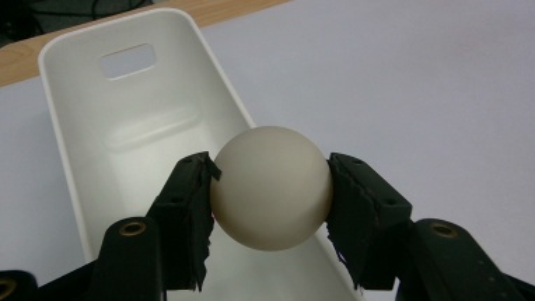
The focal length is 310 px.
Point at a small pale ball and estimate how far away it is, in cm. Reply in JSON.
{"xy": [287, 213], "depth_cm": 8.6}
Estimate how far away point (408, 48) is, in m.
0.323
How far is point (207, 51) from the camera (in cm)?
18.5
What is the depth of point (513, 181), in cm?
24.7
